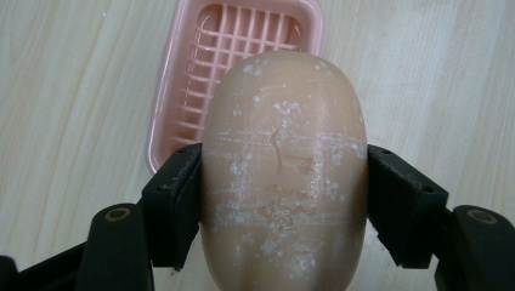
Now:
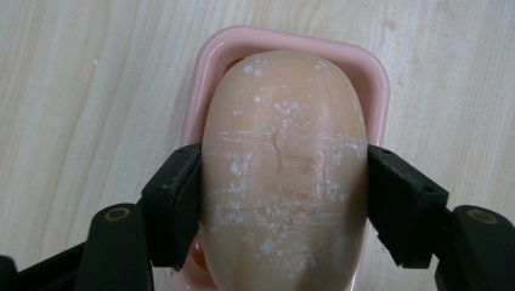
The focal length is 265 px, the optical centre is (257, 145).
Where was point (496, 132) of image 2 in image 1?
[430, 73]
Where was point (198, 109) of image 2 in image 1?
[177, 38]
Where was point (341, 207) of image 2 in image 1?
moved
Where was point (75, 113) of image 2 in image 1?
[87, 53]
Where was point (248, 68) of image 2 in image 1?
moved
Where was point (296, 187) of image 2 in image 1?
moved
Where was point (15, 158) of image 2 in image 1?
[40, 88]
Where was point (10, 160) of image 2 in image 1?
[36, 90]
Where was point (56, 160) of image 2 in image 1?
[71, 90]
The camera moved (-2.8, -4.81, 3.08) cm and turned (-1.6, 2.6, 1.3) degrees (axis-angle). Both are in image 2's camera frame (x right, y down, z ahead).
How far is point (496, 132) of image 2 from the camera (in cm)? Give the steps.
Same point in image 1: (430, 73)
Lens distortion: small
Without the rotation = (430, 73) rotated by (1.6, -2.6, -1.3) degrees = (413, 63)
Disparity in x = 413 − 496 = -83 px
Pixels from centre = 413 − 257 = 156 px
Depth = (focal length × move right − pixels from centre × move ahead) / disparity = (265 × (-2.8) − 156 × 3.08) / (-83) = (-742 − 480.48) / (-83) = -1222.48 / (-83) = 14.7 cm
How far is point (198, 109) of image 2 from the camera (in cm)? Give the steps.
Same point in image 1: (177, 38)
Lens distortion: small
Without the rotation = (177, 38) rotated by (1.6, -2.6, -1.3) degrees = (160, 30)
Disparity in y = 30 − 109 = -79 px
Pixels from centre = 30 − 145 = -115 px
Depth = (focal length × move down − pixels from centre × move ahead) / disparity = (265 × (-4.81) − (-115) × 3.08) / (-79) = (-1274.65 − (-354.2)) / (-79) = -920.45 / (-79) = 11.7 cm
